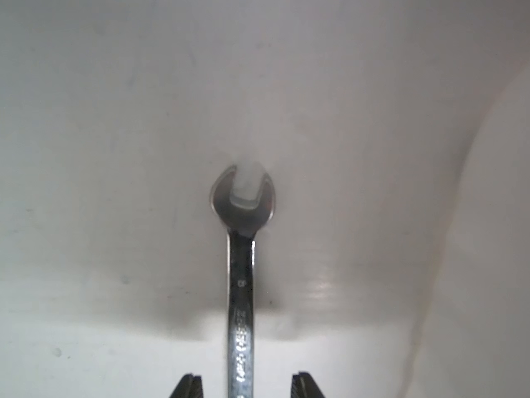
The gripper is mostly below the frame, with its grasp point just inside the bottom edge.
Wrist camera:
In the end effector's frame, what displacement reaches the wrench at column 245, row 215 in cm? 0 cm left, then 5 cm up, then 2 cm forward
